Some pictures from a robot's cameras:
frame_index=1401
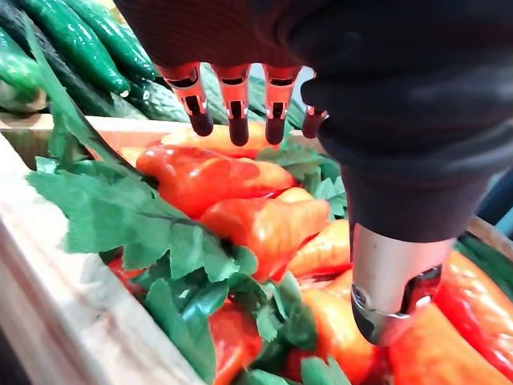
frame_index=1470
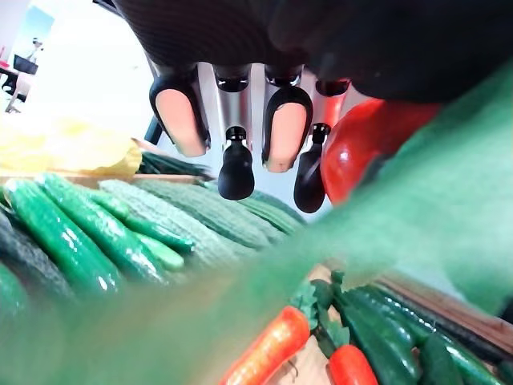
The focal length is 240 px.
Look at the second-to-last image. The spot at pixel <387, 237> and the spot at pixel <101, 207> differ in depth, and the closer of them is the spot at pixel <387, 237>.
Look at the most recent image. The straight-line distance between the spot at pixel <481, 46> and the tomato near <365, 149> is 3.8 cm.
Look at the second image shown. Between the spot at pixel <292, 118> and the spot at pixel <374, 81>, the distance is 3.6 cm.
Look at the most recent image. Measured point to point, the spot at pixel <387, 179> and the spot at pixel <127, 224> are 29.5 cm apart.
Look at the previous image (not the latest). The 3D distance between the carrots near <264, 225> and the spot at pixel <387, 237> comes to 5.5 cm.
